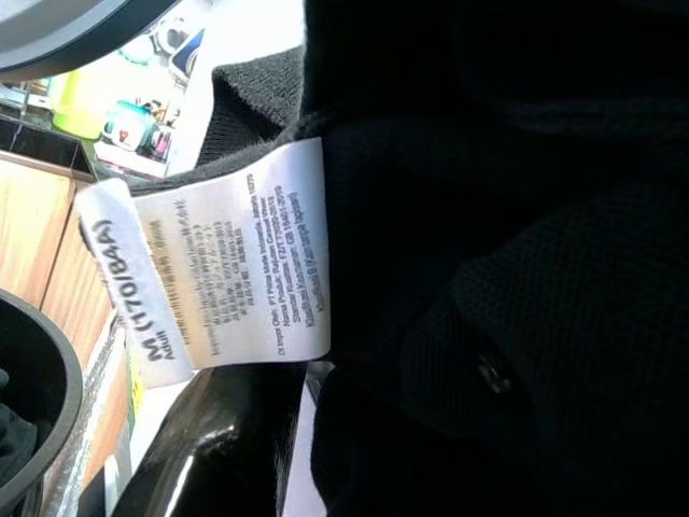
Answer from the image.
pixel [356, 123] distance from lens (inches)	2.4
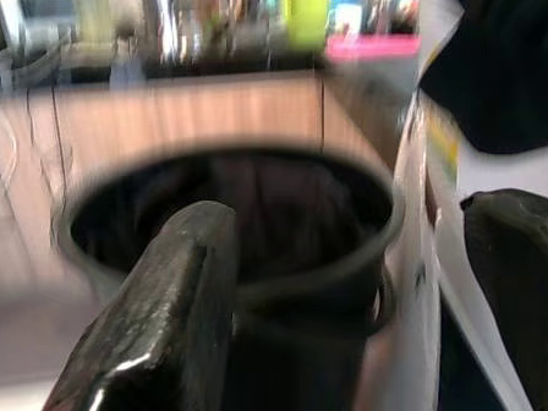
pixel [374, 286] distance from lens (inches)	15.4
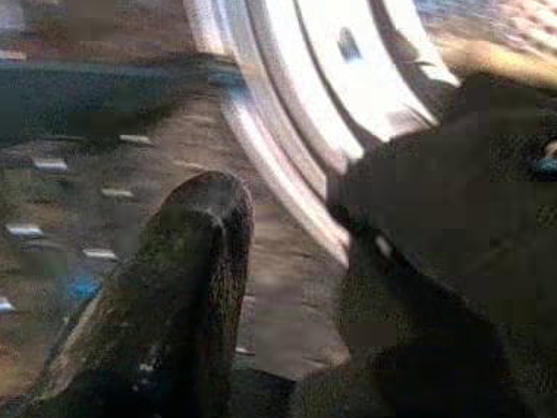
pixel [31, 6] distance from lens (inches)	13.9
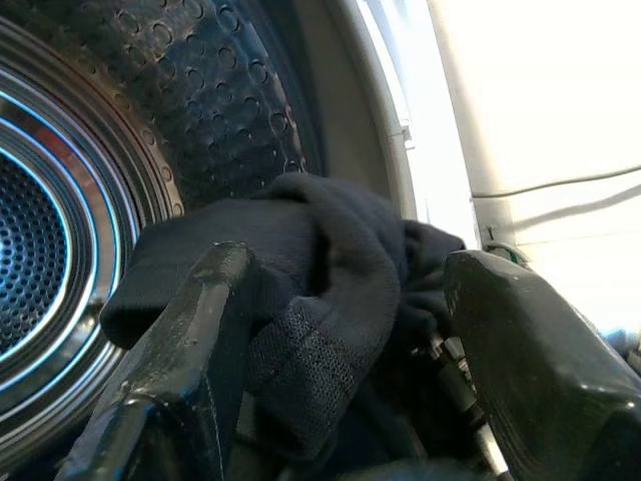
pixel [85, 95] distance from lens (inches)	22.0
